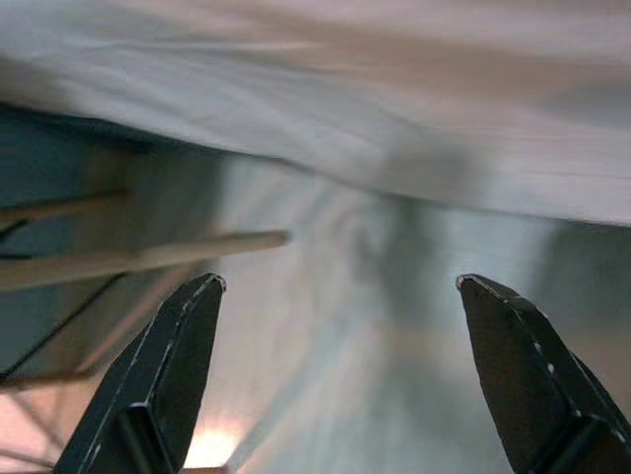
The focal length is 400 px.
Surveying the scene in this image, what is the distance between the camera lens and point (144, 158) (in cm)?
80.5

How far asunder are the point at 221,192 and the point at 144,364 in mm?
662

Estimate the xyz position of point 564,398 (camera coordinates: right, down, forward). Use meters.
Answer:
(0.042, 0.028, 0.068)

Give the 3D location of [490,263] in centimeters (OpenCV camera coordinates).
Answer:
(20.1, 3.3, 47.3)

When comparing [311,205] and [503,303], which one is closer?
[503,303]

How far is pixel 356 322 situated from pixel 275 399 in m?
0.177

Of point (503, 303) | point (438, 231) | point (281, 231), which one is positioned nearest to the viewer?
point (503, 303)

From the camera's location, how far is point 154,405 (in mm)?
68

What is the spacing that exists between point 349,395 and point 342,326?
0.299 feet

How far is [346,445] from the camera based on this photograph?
52.9 cm

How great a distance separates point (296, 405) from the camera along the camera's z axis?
576mm

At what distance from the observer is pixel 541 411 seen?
0.242 ft

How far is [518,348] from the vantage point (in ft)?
0.269

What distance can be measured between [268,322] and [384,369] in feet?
0.619

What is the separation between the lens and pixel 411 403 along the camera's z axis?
0.496 m

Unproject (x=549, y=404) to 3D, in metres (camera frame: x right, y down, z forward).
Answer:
(0.041, 0.030, 0.071)

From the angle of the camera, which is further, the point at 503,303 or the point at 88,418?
the point at 503,303

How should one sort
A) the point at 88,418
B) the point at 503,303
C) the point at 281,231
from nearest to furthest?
1. the point at 88,418
2. the point at 503,303
3. the point at 281,231

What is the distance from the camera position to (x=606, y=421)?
2.52 inches

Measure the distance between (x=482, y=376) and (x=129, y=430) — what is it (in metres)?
0.080

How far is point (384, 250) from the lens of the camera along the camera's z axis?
1.753ft

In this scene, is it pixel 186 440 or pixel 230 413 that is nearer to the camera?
pixel 186 440
